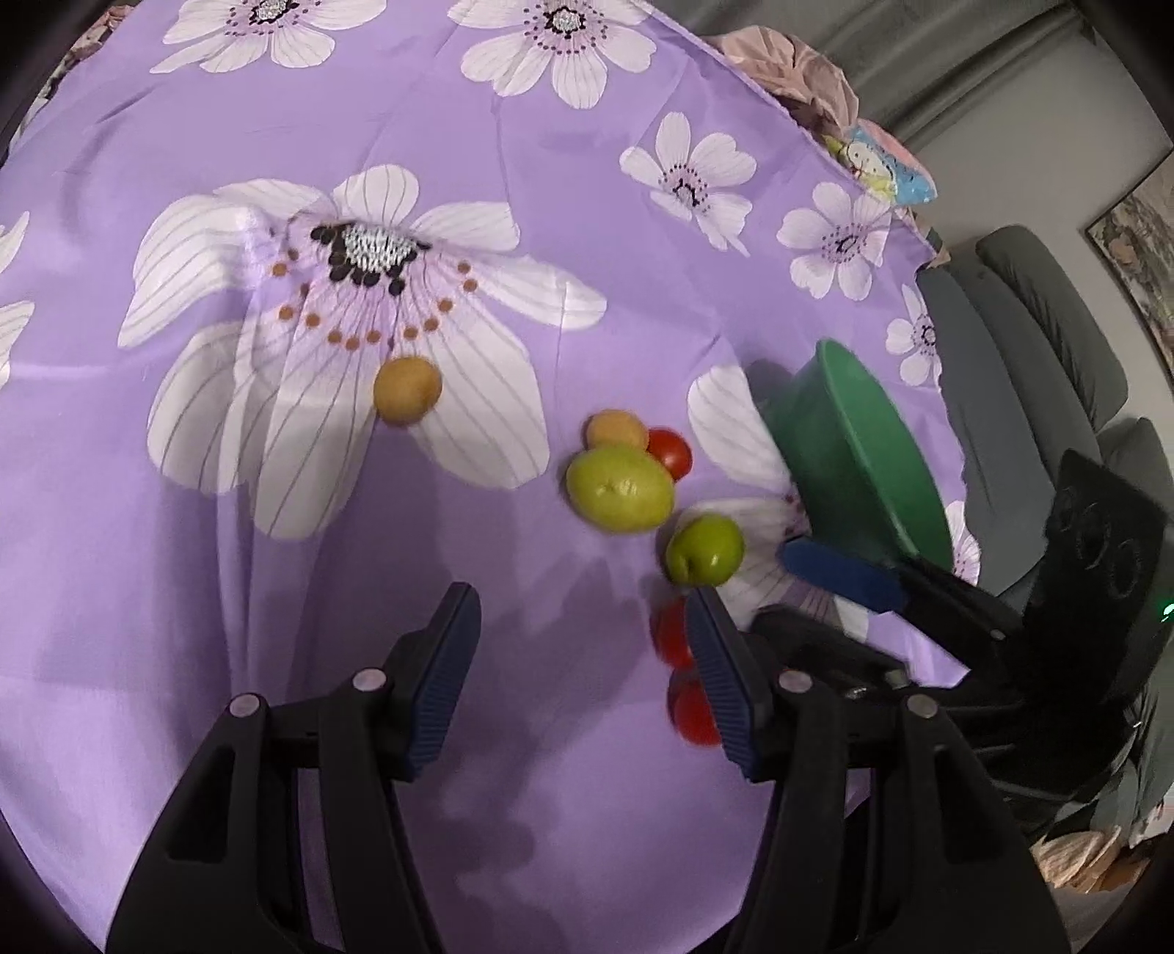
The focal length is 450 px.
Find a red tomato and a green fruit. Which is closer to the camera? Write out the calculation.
Red tomato: pixel (666, 445), depth: about 21.3 cm
Green fruit: pixel (617, 485), depth: about 17.4 cm
Compare the depths: 17.4 < 21.3
Closer to the camera: green fruit
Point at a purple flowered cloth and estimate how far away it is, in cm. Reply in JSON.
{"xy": [405, 160], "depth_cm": 23.3}
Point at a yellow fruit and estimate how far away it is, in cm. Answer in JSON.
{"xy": [409, 385], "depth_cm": 14.8}
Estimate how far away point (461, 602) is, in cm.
10.5
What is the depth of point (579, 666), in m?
0.16
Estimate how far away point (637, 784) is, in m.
0.14
